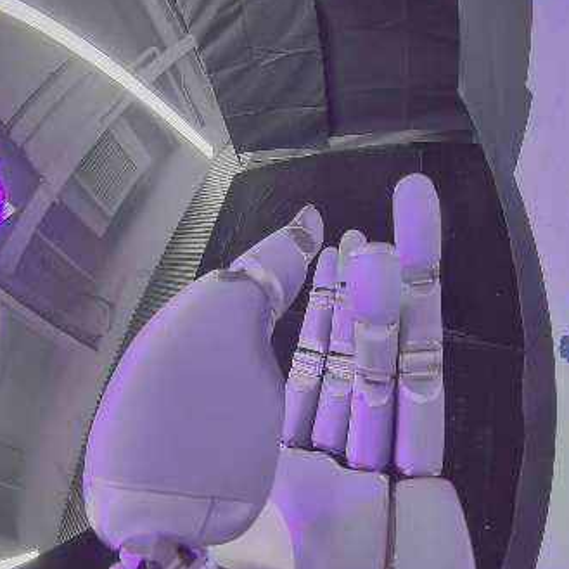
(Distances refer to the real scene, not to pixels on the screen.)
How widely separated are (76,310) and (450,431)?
186.7 cm

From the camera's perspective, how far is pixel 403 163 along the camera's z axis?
1.08 metres

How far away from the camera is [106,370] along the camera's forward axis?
43.91 inches

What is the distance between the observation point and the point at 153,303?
3.752 ft

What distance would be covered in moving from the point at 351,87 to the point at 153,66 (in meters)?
1.71

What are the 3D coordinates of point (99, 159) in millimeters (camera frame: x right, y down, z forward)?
(-1234, -717, 1209)

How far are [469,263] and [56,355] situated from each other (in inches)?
81.40

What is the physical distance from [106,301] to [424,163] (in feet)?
6.42

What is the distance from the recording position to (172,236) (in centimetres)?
139.7

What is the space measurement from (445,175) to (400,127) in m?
0.40

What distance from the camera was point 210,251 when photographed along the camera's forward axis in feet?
3.77

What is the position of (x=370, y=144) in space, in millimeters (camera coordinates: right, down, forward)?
(500, -647, 1224)

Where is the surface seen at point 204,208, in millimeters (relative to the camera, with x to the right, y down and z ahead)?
(-494, -391, 1394)

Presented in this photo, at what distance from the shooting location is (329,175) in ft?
3.82

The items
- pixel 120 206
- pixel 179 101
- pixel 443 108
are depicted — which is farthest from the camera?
pixel 179 101

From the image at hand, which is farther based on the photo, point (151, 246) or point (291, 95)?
point (151, 246)

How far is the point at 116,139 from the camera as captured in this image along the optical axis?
1292mm

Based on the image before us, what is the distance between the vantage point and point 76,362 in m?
1.02

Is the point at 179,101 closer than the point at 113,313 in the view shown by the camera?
No

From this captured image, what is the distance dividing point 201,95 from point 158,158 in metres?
0.93

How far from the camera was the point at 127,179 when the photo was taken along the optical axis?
141.2 cm

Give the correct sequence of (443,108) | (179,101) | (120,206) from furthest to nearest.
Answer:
(179,101) > (120,206) > (443,108)
